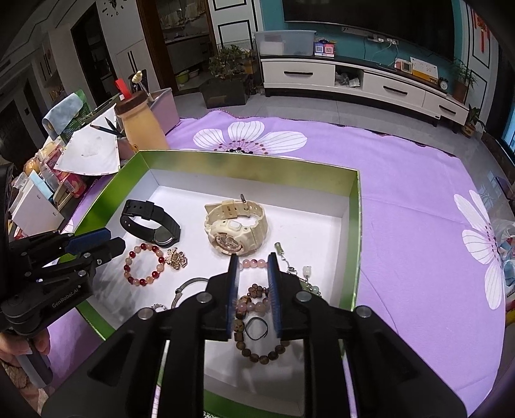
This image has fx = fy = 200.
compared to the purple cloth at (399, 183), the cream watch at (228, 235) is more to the left in this shot.
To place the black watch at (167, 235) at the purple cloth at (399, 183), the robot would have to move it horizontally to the right in the image.
